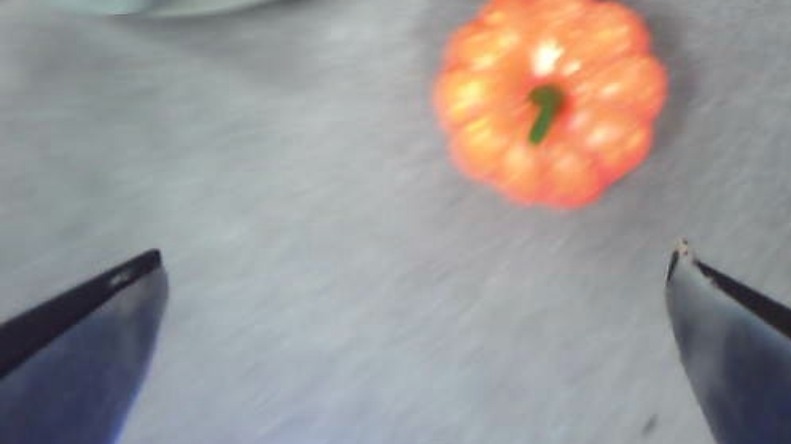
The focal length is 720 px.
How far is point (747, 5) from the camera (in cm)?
28.8
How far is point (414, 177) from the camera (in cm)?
30.4
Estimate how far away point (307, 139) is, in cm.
31.7
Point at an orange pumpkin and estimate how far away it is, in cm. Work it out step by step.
Position in the image: (551, 86)
Edges: (444, 62), (652, 127)
Size in pixels = √((652 − 444)² + (127 − 62)²) = 218 px
Real size ≈ 7.7 cm
Depth = focal length × real size / size in pixels = 720 × 7.7 / 218 = 25.4 cm
